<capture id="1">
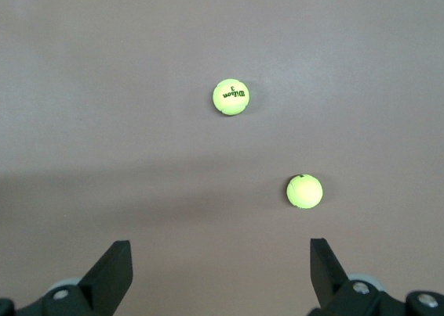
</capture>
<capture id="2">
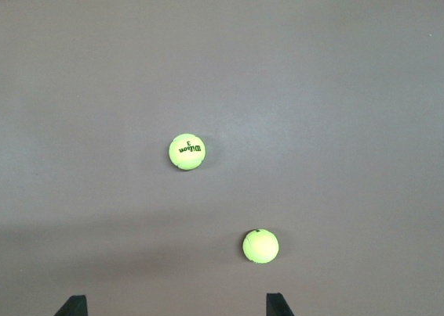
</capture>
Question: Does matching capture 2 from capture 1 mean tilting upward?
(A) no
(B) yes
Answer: B

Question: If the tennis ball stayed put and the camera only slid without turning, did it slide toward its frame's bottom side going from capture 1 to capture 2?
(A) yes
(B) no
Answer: B

